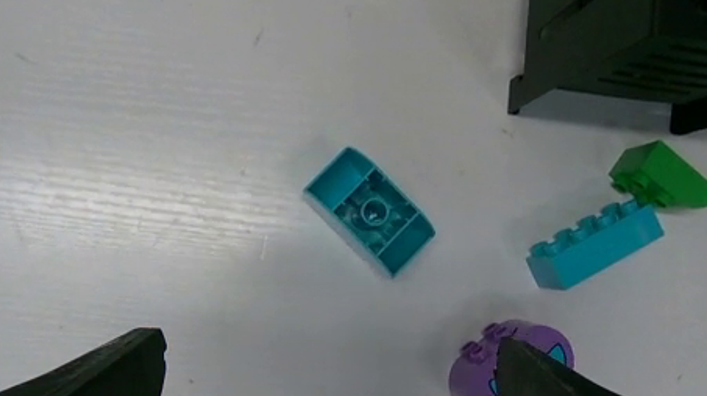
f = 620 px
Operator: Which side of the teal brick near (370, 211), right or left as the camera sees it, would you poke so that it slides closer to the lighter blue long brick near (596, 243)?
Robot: left
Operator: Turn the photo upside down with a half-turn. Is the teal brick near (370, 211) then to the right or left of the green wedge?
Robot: right
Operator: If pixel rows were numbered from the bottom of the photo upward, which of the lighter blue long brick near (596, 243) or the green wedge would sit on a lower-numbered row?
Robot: the lighter blue long brick
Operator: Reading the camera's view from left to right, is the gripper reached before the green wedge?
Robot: yes
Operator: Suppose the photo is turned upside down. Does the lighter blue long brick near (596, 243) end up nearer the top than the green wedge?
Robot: yes
